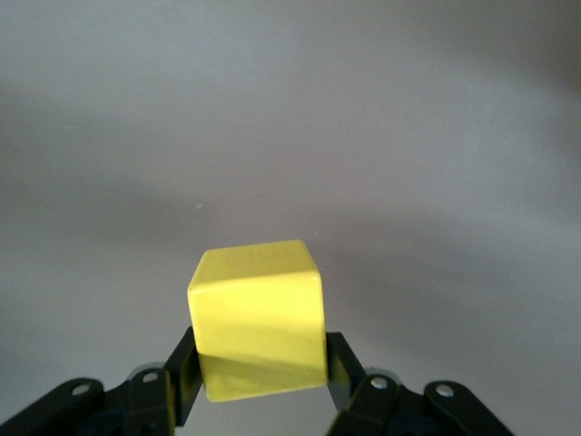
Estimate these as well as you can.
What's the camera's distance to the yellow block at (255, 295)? Somewhere near 5.0 inches.
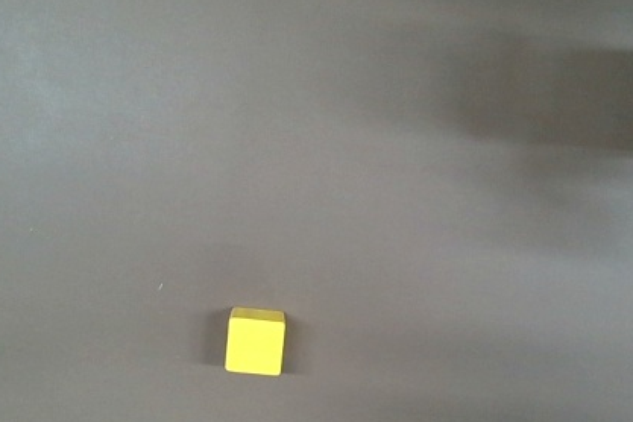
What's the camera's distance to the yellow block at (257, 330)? Somewhere near 20.4 inches.
